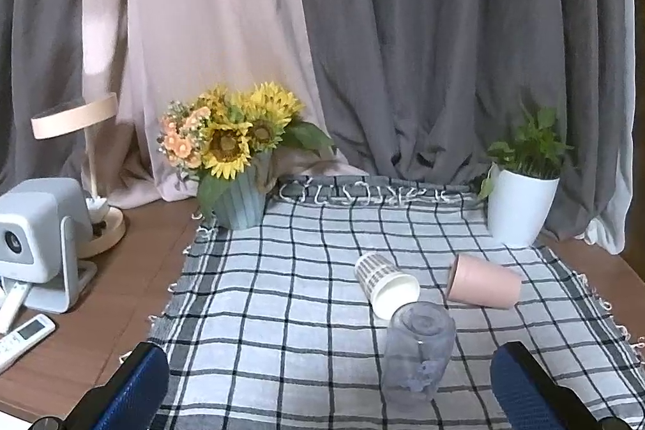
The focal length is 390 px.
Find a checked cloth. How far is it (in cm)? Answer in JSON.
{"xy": [283, 312], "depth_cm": 56.0}
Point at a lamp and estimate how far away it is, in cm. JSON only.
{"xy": [78, 116], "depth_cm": 54.8}
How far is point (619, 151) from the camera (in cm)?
66.5
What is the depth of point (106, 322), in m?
0.520
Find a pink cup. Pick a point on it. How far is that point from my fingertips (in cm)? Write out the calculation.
Where the fingertips would meet: at (327, 336), depth ≈ 13.1 cm
Pink cup: at (485, 281), depth ≈ 54.1 cm
Forward = object depth − fingertip depth = 54.1 − 13.1 = 41.0 cm
Right of the fingertips ≈ 23.0 cm
Down from the fingertips ≈ 3.5 cm
Distance = √(forward² + right² + down²) = √(41.0² + 23.0² + 3.5²) = 47.1 cm
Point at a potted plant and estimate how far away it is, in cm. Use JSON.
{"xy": [523, 190], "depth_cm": 65.4}
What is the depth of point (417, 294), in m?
0.550
